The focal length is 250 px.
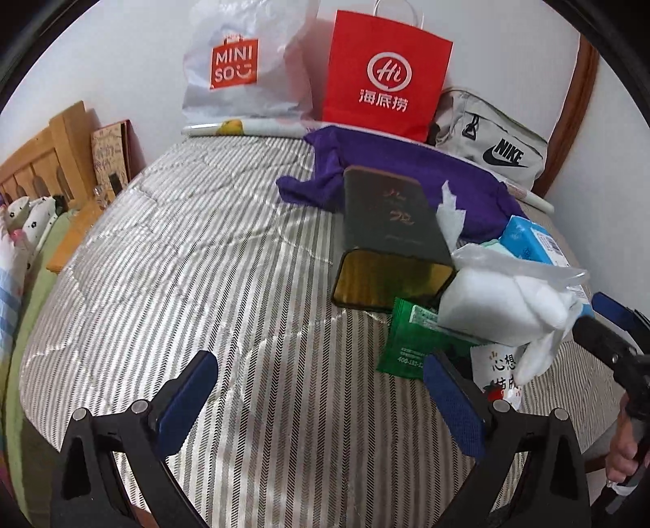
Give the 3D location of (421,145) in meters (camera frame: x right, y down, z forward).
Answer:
(0.182, -0.246, 0.377)

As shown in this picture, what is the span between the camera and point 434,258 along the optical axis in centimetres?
14.7

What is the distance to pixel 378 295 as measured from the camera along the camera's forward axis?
0.175 metres

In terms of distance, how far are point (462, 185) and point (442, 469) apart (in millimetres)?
428

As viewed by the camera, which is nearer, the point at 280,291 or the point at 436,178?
the point at 280,291

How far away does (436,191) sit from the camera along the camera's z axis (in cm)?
33.2

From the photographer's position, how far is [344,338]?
0.573ft

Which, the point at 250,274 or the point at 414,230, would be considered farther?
the point at 250,274

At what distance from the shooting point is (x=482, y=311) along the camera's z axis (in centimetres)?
13.1

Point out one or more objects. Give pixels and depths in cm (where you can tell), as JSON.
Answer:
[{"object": "Miniso plastic bag", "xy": [243, 68]}, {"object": "wooden headboard", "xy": [36, 162]}, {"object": "grey Nike bag", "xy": [492, 142], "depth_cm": 38.1}, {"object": "striped mattress", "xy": [183, 284], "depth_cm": 18.2}, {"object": "green sachet", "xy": [406, 345], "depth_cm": 16.6}, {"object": "dark green box", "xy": [386, 231], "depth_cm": 15.5}]

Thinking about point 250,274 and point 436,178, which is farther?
point 436,178

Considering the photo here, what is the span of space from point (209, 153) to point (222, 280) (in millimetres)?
266

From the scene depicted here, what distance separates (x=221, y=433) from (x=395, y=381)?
4.72 inches

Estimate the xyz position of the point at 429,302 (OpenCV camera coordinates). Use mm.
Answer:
(82, 16, 177)

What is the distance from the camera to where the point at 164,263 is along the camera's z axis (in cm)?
19.2

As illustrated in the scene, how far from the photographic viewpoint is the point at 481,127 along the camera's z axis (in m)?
0.375

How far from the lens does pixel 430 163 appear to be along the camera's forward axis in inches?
15.01

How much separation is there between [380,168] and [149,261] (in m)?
0.333
